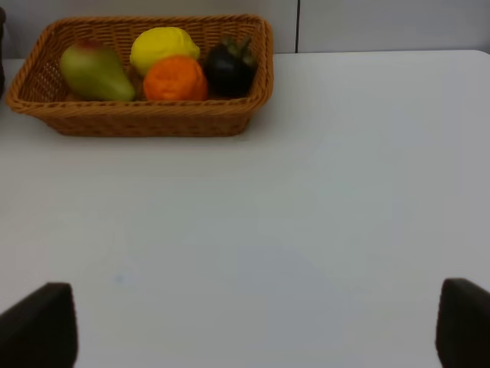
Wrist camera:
Query: The gripper needs to line up with the tan basket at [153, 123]; what side-to-side move does that take, in millimeters? Tell me briefly.
Result: About 105 mm to the left, I think.
Query: Would the tan basket remain out ahead of the end effector after it moves 1000 mm forward?
Result: No
